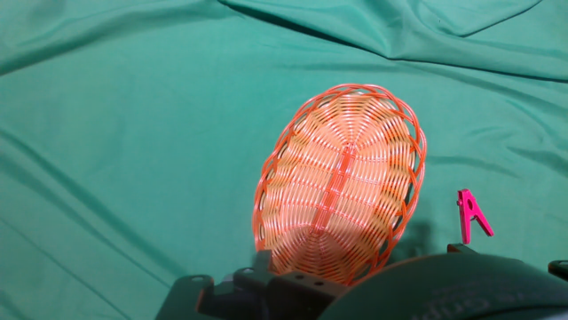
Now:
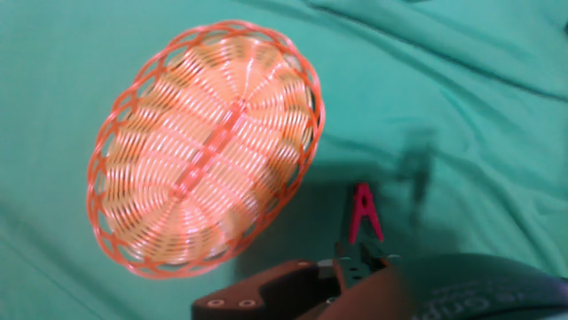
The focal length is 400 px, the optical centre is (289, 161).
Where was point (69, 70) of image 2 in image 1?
[213, 152]
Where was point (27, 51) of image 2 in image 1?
[179, 145]
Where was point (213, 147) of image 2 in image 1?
[335, 187]
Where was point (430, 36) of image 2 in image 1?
[488, 60]
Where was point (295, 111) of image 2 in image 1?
[396, 142]
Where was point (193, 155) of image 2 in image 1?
[321, 197]
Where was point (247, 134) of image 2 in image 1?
[359, 170]
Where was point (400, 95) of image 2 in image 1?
[475, 111]
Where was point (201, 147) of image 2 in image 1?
[325, 189]
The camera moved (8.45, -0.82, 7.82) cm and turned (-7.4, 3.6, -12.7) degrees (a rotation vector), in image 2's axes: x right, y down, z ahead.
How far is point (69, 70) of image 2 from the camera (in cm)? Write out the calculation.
Same point in image 1: (213, 152)
Lens distortion: small
Corrected for the turn = (213, 152) rotated by (7.4, -3.6, 12.7) degrees = (195, 80)
Parallax in x = 195 - 69 = 126 px
Pixels from centre = 195 - 289 = -94 px
Depth = (focal length * move right - pixels from centre * move ahead) / parallax = (400 * 8.45 - (-94) * 7.82) / 126 = (3380 - (-735.08)) / 126 = 4115.08 / 126 = 32.7 cm
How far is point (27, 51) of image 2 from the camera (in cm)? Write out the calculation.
Same point in image 1: (179, 145)
Lens distortion: small
Corrected for the turn = (179, 145) rotated by (7.4, -3.6, 12.7) degrees = (162, 65)
Parallax in x = 162 - 27 = 135 px
Pixels from centre = 162 - 289 = -127 px
Depth = (focal length * move right - pixels from centre * move ahead) / parallax = (400 * 8.45 - (-127) * 7.82) / 135 = (3380 - (-993.14)) / 135 = 4373.14 / 135 = 32.4 cm
